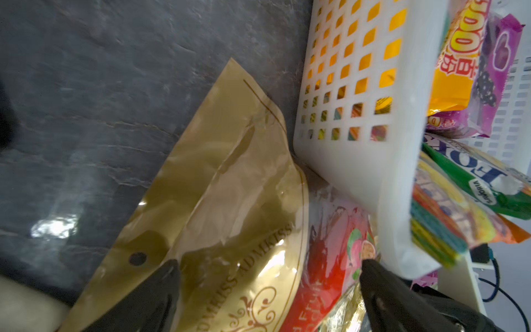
Query: Someone wants to drag the purple grape bag at (469, 122) to the white slotted plastic basket at (360, 148). Do they drag it right or left in the picture?
Result: left
Query: The white slotted plastic basket at (360, 148) is the target. Does the purple grape bag at (469, 122) need to go farther from the camera or closer to it to reach it? Answer with one word.
Result: closer
